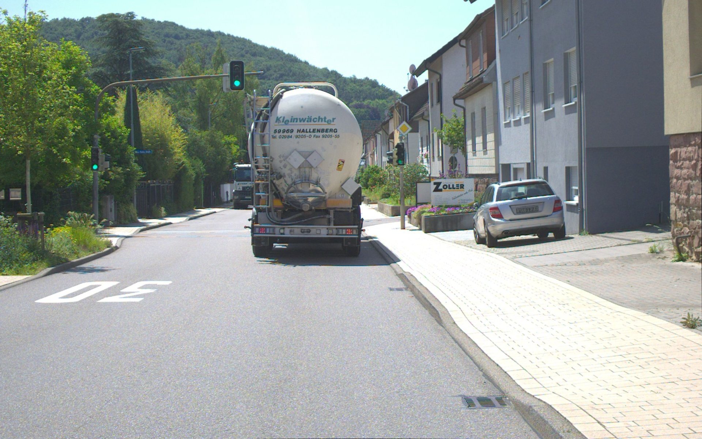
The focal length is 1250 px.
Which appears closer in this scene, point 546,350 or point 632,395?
point 632,395

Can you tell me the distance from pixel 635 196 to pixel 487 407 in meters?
19.9

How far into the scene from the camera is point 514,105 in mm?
41149

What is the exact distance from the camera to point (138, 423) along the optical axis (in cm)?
855

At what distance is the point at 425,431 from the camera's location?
8109 mm

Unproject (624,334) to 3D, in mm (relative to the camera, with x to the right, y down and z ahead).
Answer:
(2642, 1137, 11989)

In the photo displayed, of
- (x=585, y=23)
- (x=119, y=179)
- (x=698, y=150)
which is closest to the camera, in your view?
(x=698, y=150)

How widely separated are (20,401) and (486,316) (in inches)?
266

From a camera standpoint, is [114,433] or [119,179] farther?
[119,179]

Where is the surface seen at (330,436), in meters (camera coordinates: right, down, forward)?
(-0.12, 1.41, 8.01)

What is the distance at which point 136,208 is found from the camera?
56.9 meters

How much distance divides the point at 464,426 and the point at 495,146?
1499 inches

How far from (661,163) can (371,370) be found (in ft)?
60.0

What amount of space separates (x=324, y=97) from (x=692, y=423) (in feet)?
65.1

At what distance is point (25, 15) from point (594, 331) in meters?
17.7

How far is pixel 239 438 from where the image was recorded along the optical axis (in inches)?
312

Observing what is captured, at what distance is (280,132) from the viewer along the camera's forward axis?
26685 millimetres

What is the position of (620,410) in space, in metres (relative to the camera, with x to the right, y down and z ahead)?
(1.76, 1.26, 8.12)

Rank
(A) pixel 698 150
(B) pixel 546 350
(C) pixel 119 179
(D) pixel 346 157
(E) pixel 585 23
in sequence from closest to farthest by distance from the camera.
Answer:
(B) pixel 546 350, (A) pixel 698 150, (D) pixel 346 157, (E) pixel 585 23, (C) pixel 119 179

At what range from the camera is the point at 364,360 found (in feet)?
38.5

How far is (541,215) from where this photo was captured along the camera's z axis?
2720 centimetres

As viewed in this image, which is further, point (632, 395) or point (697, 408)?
point (632, 395)

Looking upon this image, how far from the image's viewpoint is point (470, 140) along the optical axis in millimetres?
53854
